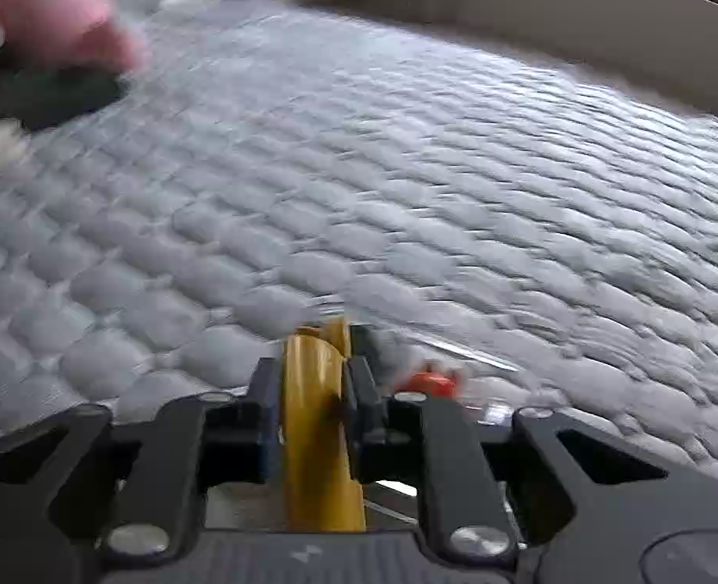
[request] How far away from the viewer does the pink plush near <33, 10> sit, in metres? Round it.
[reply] 0.84 metres.
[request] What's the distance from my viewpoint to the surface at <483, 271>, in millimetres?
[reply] 606 millimetres.
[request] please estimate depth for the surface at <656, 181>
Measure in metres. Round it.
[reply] 0.86 metres.
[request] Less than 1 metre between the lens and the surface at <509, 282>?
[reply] Yes.
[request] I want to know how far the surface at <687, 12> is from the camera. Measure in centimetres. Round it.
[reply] 168 centimetres.
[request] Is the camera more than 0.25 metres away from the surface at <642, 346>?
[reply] Yes.
